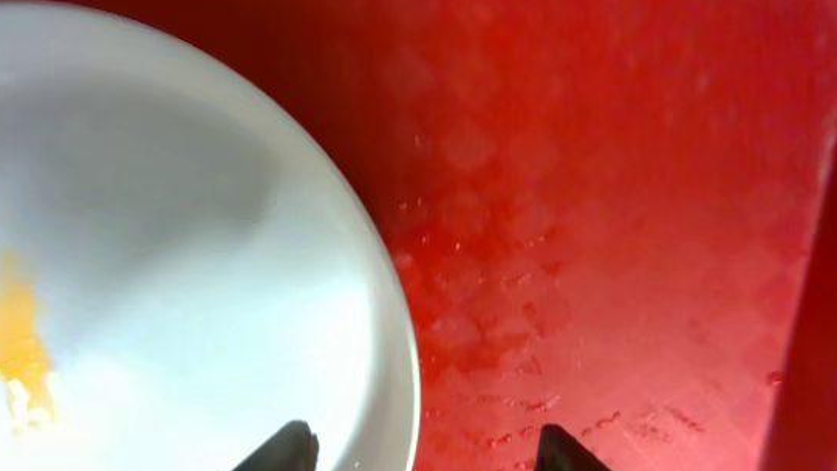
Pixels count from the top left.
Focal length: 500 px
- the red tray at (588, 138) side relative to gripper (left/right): Right.
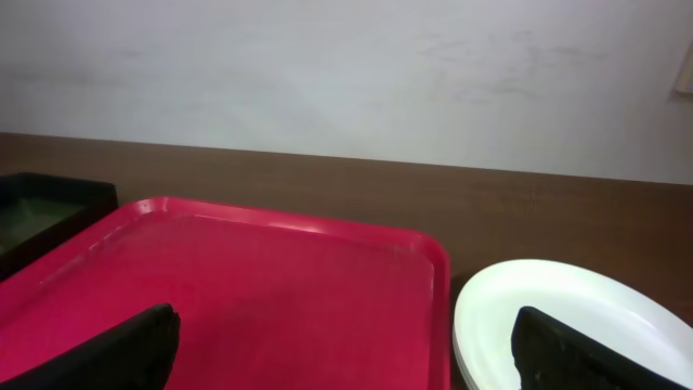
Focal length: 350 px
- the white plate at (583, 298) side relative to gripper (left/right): Right.
